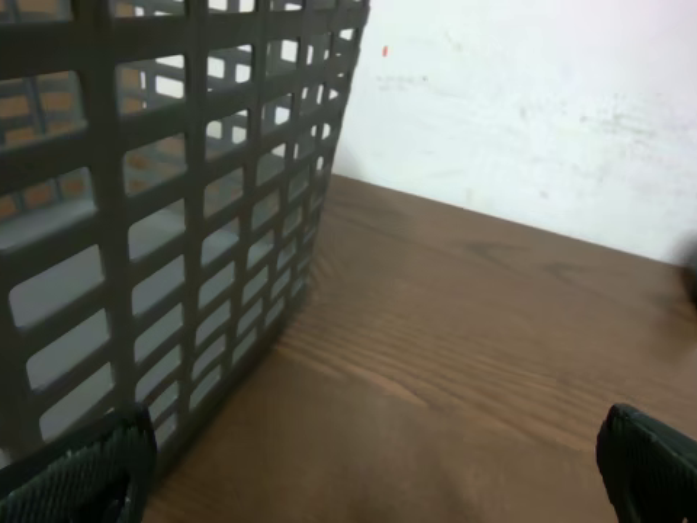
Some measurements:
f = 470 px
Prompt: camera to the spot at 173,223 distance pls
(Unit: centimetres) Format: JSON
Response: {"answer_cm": 16.1}

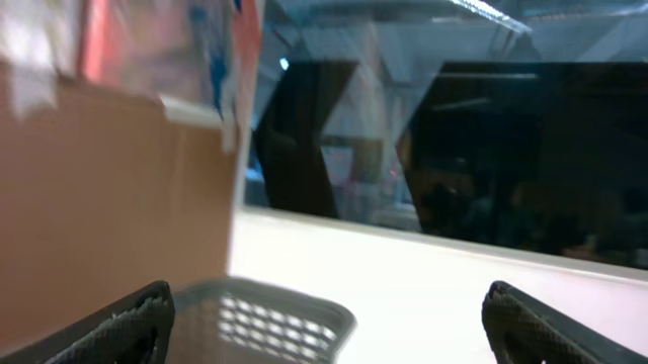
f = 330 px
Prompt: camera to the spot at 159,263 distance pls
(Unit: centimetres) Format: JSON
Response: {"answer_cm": 68.3}

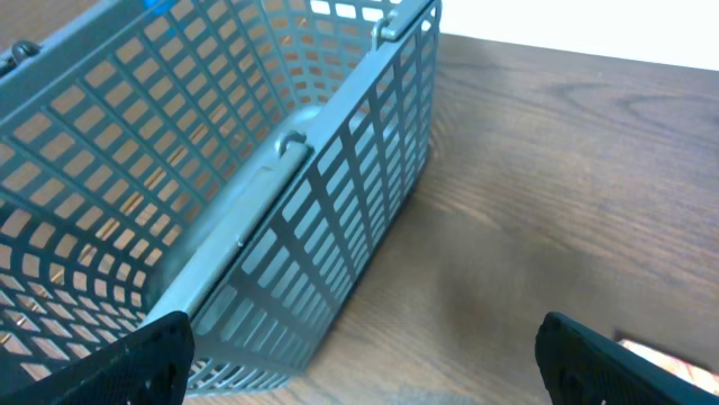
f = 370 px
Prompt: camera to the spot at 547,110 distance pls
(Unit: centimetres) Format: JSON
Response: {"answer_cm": 51.3}

